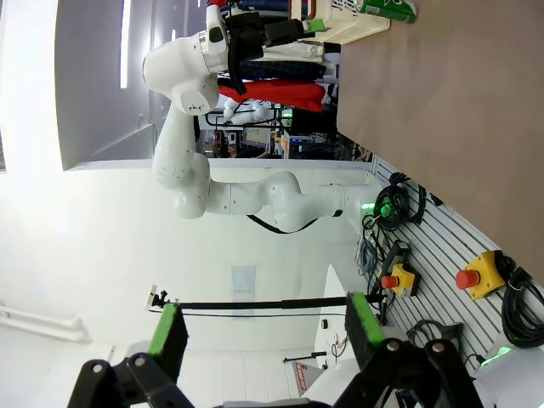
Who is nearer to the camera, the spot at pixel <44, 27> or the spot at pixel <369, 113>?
the spot at pixel <369, 113>
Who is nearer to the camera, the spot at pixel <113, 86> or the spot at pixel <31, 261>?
the spot at pixel <31, 261>
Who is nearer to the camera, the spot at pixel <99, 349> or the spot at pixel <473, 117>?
the spot at pixel <473, 117>
